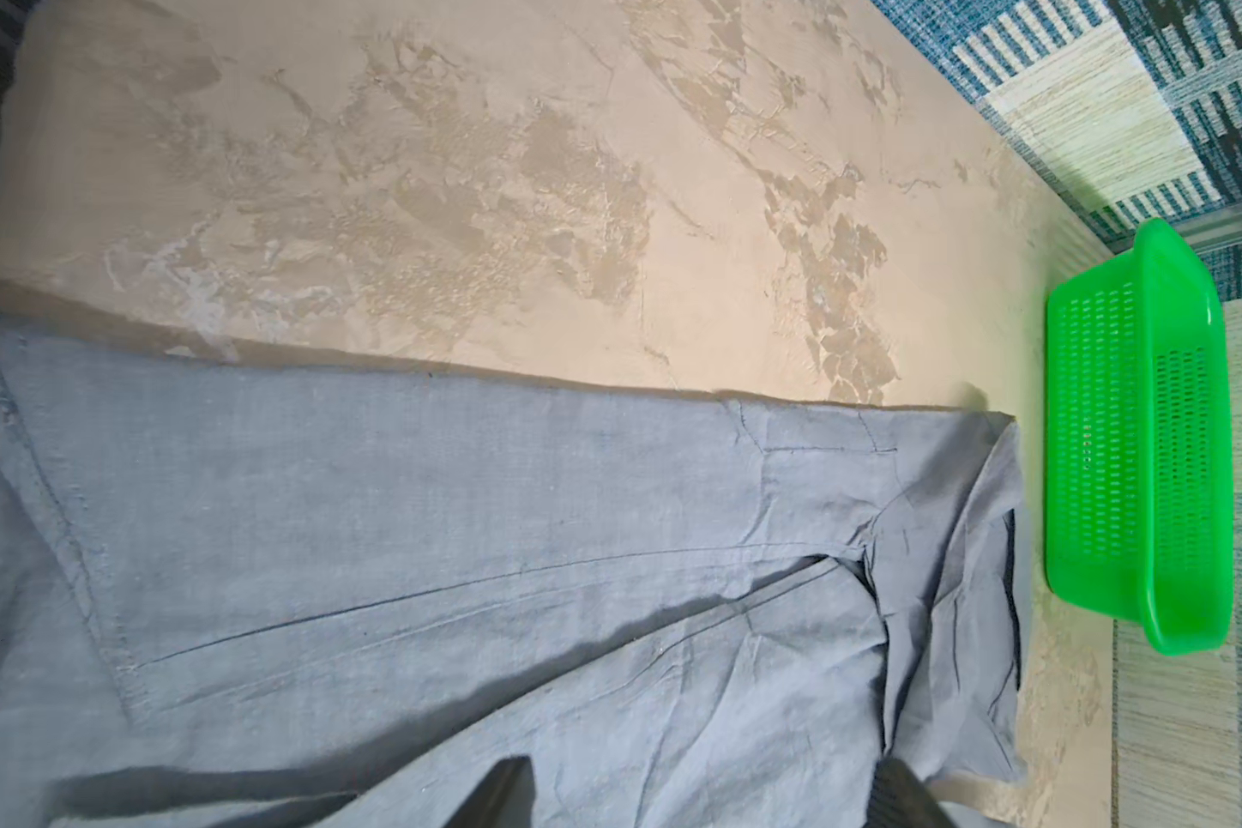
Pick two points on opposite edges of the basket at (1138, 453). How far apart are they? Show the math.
Actual size ~ 33.2 cm
Opposite edges: (1139, 625), (1142, 225)
Size in the image = sqrt((1142 - 1139)**2 + (625 - 225)**2) = 400 px
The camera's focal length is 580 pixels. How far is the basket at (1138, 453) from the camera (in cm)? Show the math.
Depth = focal length * actual size / size in the image = 580 * 33.2 / 400 = 48.1 cm
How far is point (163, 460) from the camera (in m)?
0.189
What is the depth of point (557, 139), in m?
0.285
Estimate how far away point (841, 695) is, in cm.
35.9
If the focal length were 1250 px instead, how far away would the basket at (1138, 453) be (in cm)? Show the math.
Depth = focal length * actual size / size in the image = 1250 * 33.2 / 400 = 103.8 cm
